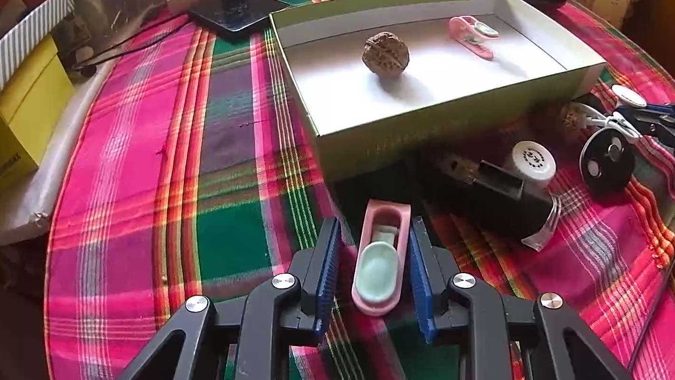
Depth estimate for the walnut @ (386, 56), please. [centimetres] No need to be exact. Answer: 18 centimetres
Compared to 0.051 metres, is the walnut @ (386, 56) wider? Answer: nope
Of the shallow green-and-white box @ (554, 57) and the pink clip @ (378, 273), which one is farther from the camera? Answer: the shallow green-and-white box
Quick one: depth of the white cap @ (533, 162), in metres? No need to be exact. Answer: 0.13 metres
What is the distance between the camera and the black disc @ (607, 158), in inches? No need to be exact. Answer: 5 inches
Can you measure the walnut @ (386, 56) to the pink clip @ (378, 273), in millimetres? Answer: 136 millimetres
